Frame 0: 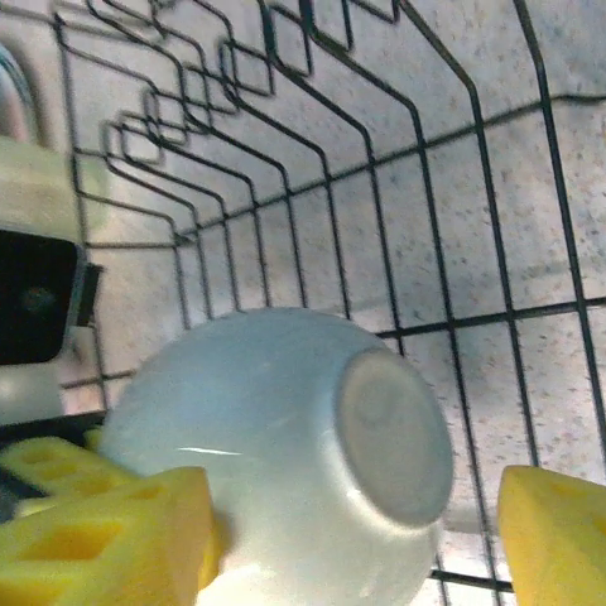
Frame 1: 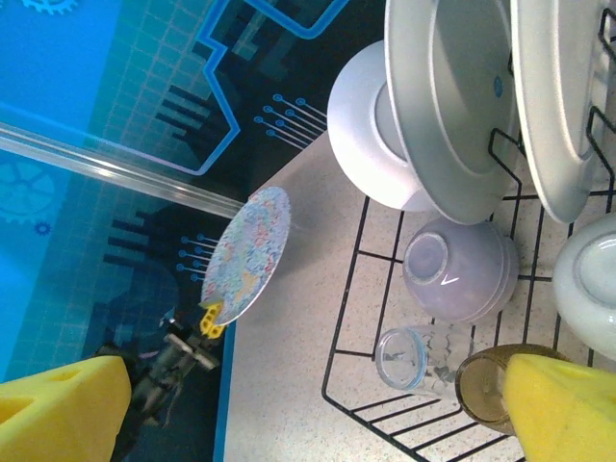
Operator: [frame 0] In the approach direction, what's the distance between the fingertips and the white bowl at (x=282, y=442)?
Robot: 2.0 centimetres
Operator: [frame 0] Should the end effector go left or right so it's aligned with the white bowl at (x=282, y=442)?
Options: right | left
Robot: left
